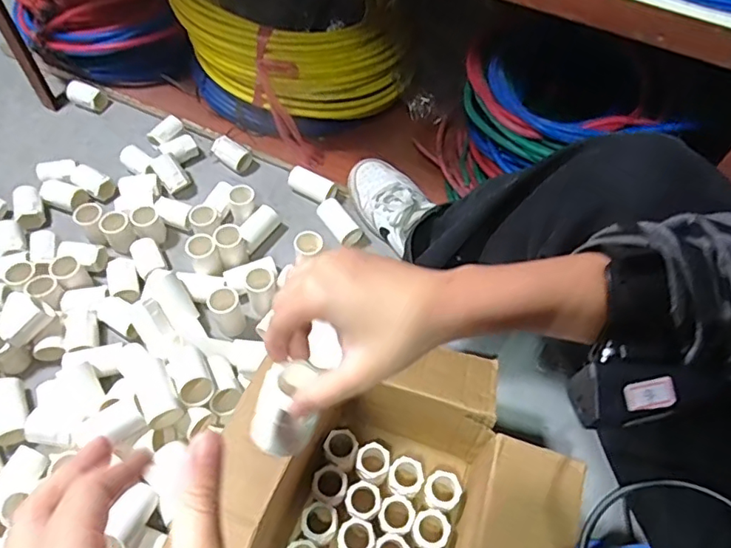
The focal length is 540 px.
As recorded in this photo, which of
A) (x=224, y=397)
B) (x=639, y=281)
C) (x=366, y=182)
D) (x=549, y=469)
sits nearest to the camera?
(x=639, y=281)

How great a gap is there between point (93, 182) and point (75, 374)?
1.002ft

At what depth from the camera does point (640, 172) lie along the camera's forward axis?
1.134 ft

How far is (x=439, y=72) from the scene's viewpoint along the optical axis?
79.2 cm

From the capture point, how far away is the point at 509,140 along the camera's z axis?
2.074ft

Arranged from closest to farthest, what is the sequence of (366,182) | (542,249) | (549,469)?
(542,249), (549,469), (366,182)

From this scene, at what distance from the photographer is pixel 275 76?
0.725 metres

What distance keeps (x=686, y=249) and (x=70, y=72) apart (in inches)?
36.16

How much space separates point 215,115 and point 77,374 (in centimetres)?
44.2

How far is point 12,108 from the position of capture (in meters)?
0.859

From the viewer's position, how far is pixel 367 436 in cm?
63.7

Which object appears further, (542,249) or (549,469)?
(549,469)

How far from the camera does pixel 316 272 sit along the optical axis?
0.930 feet

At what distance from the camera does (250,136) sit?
2.749 feet

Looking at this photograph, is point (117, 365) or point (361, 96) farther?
point (361, 96)

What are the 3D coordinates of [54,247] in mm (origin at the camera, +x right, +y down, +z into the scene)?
(-404, -35, 704)

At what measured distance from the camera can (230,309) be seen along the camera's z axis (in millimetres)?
650

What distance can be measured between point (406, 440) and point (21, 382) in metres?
0.450

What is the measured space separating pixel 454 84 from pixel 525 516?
59.0 centimetres

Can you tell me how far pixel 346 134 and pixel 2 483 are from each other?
0.622 m

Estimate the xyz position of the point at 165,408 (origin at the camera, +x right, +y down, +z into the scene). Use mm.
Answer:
(-201, 134, 543)

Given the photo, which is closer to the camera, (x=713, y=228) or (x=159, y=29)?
(x=713, y=228)

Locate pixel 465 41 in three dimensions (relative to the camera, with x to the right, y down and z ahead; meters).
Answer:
(0.139, -0.324, 0.754)
